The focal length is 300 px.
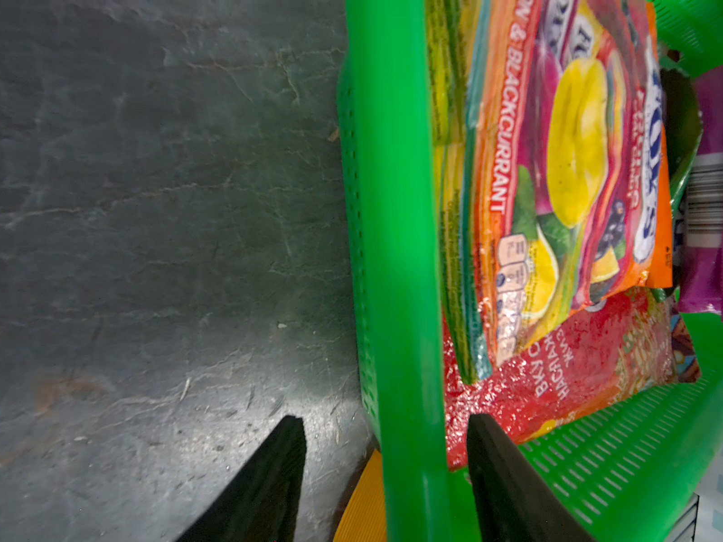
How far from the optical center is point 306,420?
0.506 feet

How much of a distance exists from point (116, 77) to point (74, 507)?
0.14 meters

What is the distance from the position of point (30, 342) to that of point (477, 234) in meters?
0.15

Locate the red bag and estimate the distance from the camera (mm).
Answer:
[577, 376], 151 mm

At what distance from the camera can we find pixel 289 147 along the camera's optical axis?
140mm

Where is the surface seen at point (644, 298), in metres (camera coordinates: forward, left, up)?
(0.175, -0.174, -0.016)

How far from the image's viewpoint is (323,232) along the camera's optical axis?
15.1 cm

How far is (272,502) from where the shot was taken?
3.00 inches

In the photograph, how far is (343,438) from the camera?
164 millimetres

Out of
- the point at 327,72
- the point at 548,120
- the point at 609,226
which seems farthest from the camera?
the point at 327,72

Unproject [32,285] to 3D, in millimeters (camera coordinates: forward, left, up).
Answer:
(107, 107, -4)

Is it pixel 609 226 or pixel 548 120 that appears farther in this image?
pixel 609 226

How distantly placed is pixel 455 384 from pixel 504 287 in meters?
0.04

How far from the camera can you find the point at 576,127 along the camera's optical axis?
0.343 feet

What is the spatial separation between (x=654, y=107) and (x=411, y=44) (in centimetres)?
13.8

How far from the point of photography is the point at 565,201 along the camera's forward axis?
0.350ft

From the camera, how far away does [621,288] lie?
0.462 ft

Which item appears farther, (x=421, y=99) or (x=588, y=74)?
(x=588, y=74)
